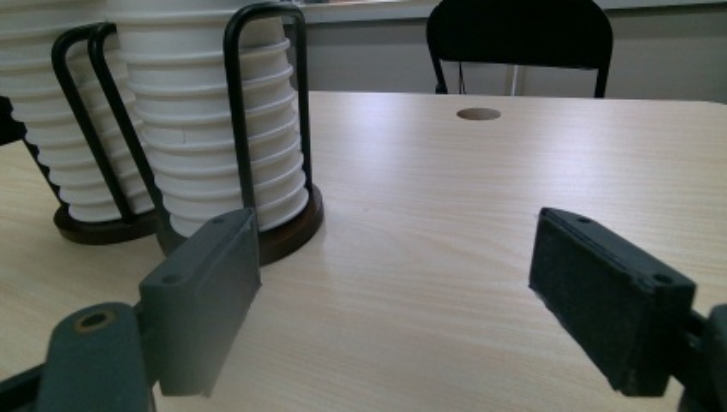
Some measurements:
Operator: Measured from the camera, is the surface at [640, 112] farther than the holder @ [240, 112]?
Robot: Yes.
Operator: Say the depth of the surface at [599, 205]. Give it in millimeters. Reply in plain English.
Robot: Looking through the camera, the surface at [599, 205] is about 246 mm away.
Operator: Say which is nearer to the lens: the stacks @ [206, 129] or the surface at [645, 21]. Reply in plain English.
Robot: Between the stacks @ [206, 129] and the surface at [645, 21], the one more in the foreground is the stacks @ [206, 129].
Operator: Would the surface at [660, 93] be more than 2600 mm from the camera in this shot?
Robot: No.
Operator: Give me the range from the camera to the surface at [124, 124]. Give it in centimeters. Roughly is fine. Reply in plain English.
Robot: The estimated depth of the surface at [124, 124] from the camera is 20 cm.
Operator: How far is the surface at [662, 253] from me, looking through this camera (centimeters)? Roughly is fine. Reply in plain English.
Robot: The distance between the lens and the surface at [662, 253] is 20 cm.
